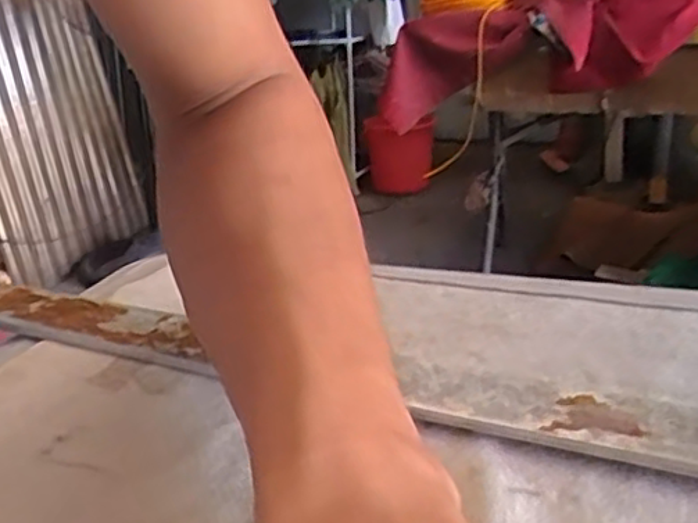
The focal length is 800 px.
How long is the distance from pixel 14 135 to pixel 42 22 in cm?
44.3

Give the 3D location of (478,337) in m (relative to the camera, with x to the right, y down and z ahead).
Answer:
(0.057, 0.034, 0.358)

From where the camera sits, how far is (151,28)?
281mm

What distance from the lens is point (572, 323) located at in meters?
0.363

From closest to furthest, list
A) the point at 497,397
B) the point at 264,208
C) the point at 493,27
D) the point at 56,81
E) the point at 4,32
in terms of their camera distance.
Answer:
the point at 264,208 → the point at 497,397 → the point at 493,27 → the point at 4,32 → the point at 56,81

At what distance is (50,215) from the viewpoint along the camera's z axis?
259.9 cm

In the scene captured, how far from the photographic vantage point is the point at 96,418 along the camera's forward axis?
30.2 centimetres

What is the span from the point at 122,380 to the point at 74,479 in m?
0.061

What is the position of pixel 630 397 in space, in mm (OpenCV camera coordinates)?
(103, 50, 296)

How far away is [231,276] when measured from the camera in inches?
10.17

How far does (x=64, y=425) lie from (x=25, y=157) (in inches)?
95.93

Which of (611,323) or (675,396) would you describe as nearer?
(675,396)

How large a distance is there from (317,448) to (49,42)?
281.5 cm

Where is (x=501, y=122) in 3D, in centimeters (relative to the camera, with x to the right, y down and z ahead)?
(43.8, -39.9, 228.0)

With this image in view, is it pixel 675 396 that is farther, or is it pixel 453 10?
pixel 453 10

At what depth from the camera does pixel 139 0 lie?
273 mm

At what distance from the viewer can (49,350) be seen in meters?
0.358

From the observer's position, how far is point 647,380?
12.32 inches

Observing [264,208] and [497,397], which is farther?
[497,397]

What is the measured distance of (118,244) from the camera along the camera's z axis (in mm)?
2848

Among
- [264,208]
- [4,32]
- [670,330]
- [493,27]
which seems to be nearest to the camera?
[264,208]

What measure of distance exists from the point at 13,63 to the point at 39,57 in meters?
0.147

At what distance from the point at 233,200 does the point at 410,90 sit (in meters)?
1.704
